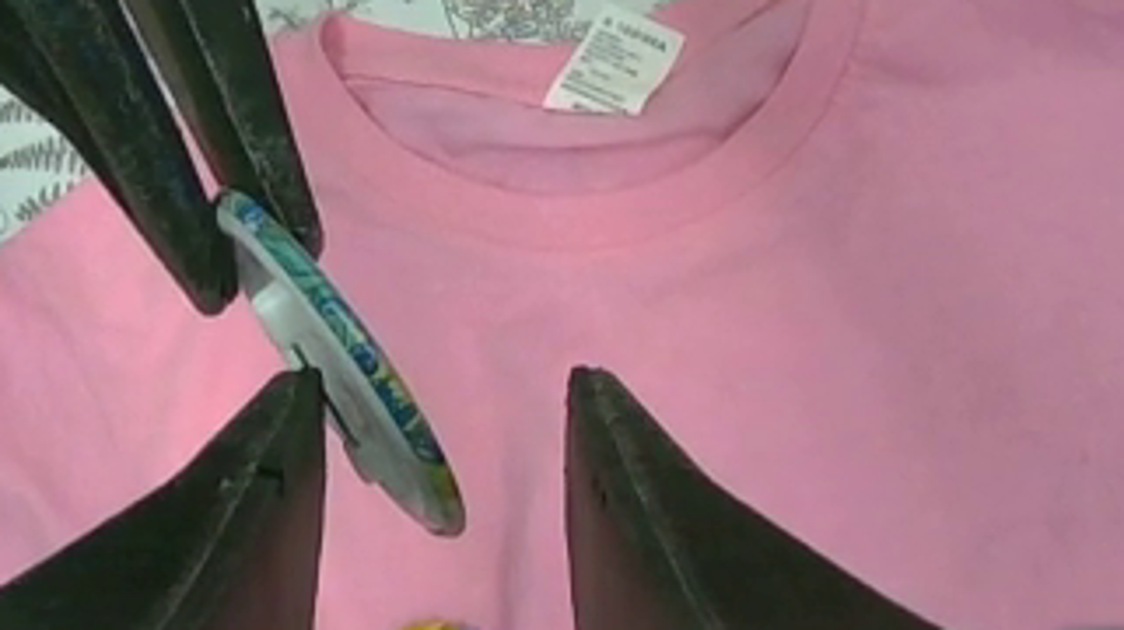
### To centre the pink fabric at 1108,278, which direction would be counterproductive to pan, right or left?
left

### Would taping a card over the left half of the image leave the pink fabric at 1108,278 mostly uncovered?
yes

